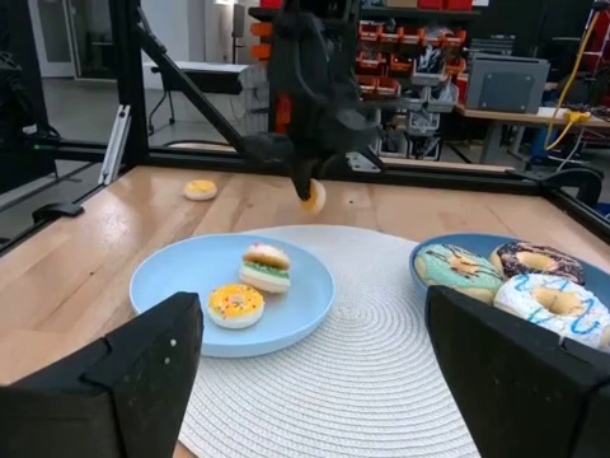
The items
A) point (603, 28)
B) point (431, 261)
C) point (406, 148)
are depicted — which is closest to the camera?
point (431, 261)

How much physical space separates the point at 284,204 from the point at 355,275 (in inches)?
8.38

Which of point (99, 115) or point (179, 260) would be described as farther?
point (99, 115)

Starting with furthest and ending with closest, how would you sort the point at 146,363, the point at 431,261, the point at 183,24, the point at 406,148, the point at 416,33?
the point at 183,24, the point at 406,148, the point at 416,33, the point at 431,261, the point at 146,363

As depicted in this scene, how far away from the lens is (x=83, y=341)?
1.035ft

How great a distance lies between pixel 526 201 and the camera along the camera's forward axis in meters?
0.694

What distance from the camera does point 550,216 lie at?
640 millimetres

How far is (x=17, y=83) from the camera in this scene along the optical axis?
710 mm

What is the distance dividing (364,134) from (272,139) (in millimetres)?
103

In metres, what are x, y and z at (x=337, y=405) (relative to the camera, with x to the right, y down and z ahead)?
(0.021, 0.119, 0.280)

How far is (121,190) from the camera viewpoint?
0.628 m

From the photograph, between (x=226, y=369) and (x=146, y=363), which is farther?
(x=226, y=369)

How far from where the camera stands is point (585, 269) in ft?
1.362

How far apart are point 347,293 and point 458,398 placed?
31.4cm

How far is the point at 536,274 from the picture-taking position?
0.377 metres

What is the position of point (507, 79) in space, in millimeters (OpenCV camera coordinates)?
(996, -739, 2097)

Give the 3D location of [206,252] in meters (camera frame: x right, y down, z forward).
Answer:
(-0.106, 0.025, 0.434)

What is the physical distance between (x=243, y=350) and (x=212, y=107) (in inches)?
20.47

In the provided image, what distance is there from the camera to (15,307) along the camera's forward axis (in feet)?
1.135

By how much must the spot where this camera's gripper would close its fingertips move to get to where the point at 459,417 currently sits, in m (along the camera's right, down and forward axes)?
(0.099, 0.106, 0.169)

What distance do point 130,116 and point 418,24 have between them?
6.325 feet

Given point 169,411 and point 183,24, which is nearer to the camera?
point 169,411

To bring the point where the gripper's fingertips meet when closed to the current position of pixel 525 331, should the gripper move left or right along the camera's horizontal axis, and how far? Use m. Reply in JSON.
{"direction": "right", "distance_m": 0.039}

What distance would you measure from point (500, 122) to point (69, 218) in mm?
2458

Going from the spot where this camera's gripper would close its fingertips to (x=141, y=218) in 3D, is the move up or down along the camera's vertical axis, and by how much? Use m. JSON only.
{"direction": "up", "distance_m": 0.034}

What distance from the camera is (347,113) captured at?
46.0 centimetres

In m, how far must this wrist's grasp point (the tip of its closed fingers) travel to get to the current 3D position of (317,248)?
0.381
